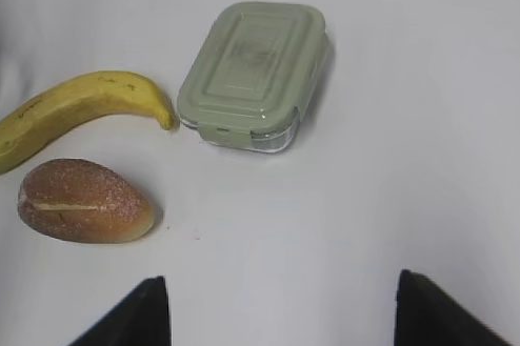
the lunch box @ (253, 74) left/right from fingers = left 16 millimetres
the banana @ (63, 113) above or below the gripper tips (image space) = above
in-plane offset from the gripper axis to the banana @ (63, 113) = left 191 millimetres, down 48 millimetres
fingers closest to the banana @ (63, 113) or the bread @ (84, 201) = the bread
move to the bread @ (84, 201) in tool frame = left 140 millimetres, down 83 millimetres, forward 252 millimetres
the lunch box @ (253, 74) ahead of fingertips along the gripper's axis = 319 millimetres
